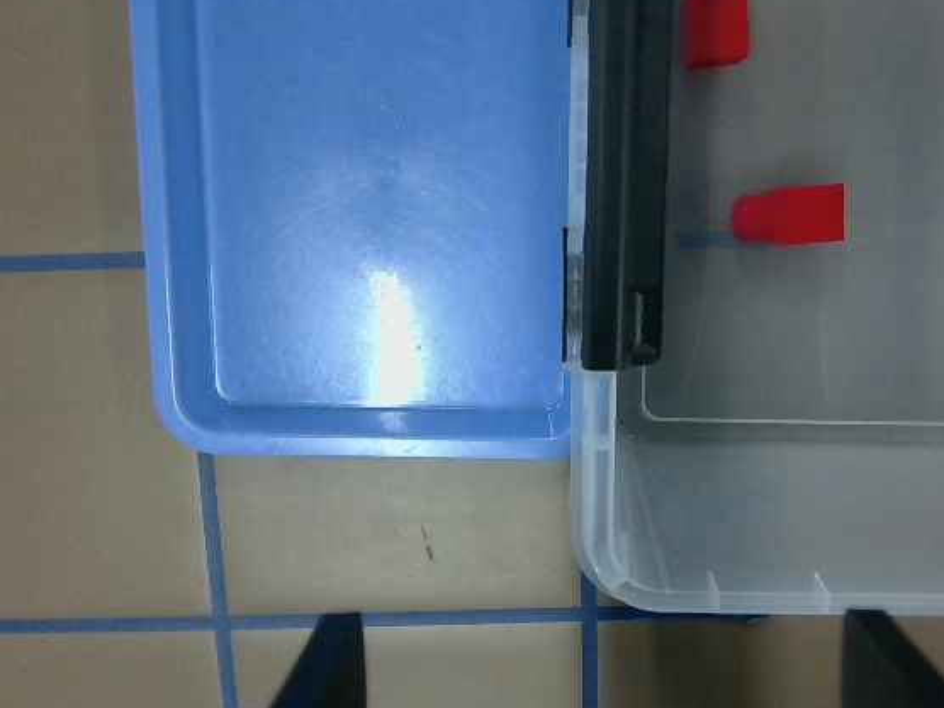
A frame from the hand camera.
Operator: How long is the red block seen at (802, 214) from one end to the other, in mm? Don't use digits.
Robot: sixty millimetres
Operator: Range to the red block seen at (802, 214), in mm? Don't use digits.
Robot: four hundred twenty-six millimetres
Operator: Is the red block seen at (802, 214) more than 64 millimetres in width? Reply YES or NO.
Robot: NO
